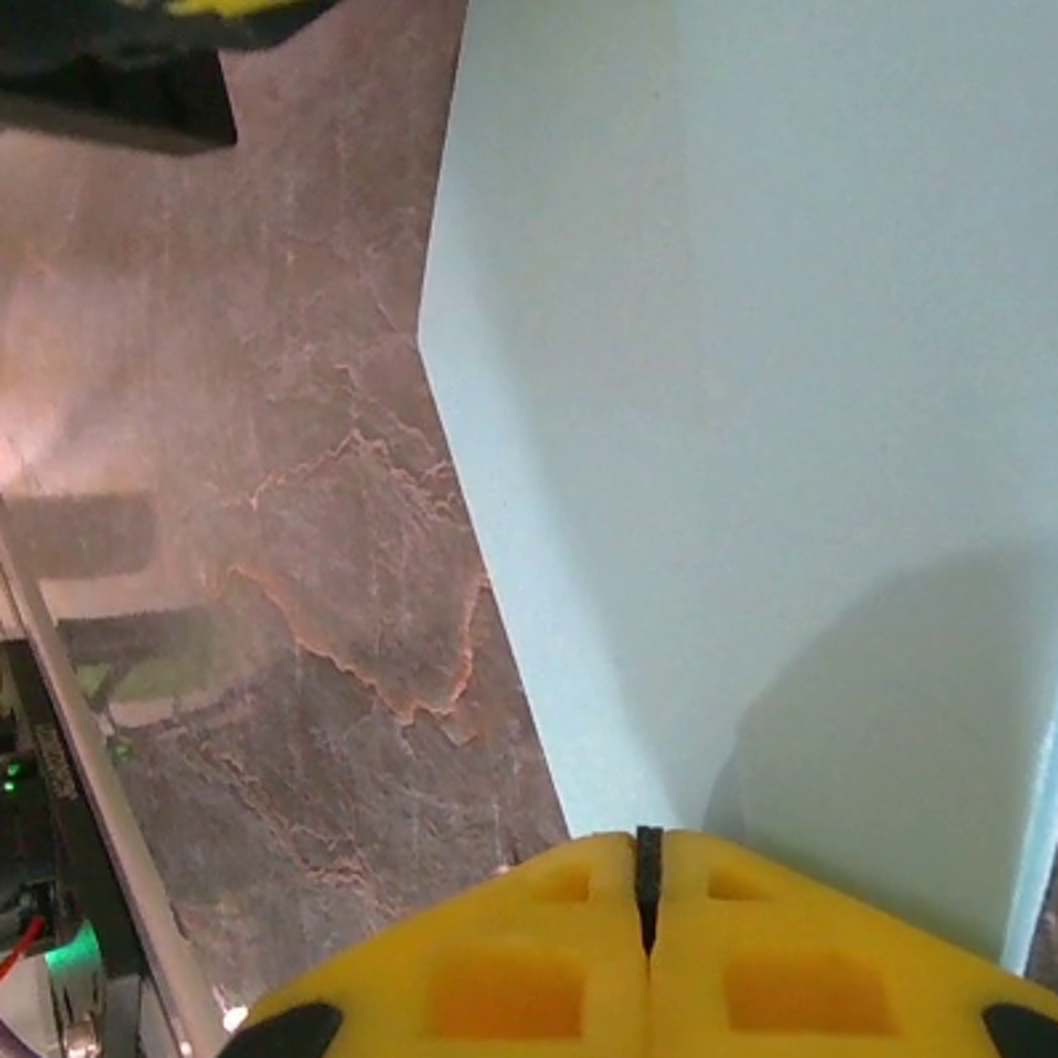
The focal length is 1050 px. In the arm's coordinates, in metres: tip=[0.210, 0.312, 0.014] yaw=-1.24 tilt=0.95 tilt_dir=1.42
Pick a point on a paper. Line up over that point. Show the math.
Paper: pixel (838, 321)
Where the gripper would land: (716, 871)
Error right in the image ≈ 0.015 m
Error up in the image ≈ 0.049 m
Image right, in the arm's axes = (cos(yaw), sin(yaw)) = (cos(-1.24), sin(-1.24)) = (0.325, -0.946)
Image up, in the arm's axes = (-sin(yaw), cos(yaw)) = (0.946, 0.325)
Move = error right × image right + error up × image up = 0.015 × (0.325, -0.946) + 0.049 × (0.946, 0.325) = (0.051, 0.002) m
Goal = tip + move = (0.210, 0.312) + (0.051, 0.002) = (0.261, 0.314) m
Length of the move = √(0.051² + 0.002²) = 0.051 m
Lined up to begin with (within 0.02 m)? 0.051 ≥ 0.02, so no
